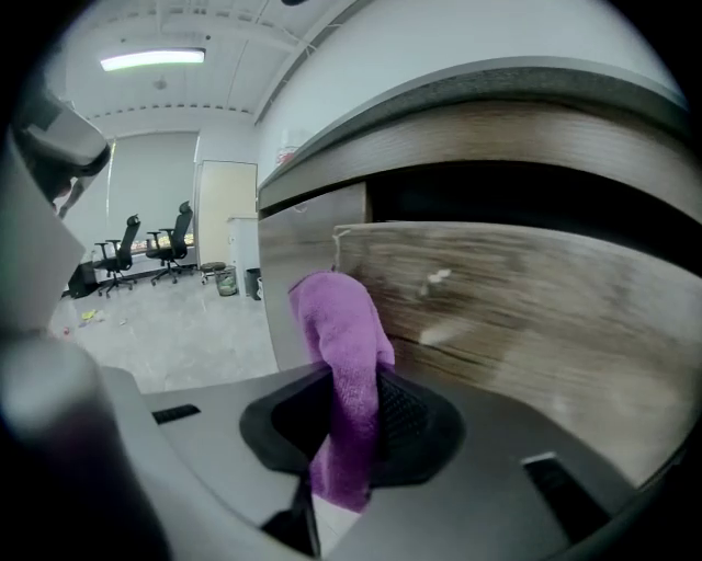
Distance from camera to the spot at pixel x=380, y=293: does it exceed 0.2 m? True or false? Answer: False.
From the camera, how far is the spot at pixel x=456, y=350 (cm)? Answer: Approximately 7.8 cm.
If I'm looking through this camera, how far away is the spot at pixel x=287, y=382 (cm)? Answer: Approximately 7.1 cm.
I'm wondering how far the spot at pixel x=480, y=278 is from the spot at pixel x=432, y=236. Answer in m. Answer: Approximately 0.032 m.
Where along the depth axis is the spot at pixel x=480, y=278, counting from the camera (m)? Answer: Approximately 0.066 m.
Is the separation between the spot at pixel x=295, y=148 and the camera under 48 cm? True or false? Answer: False.
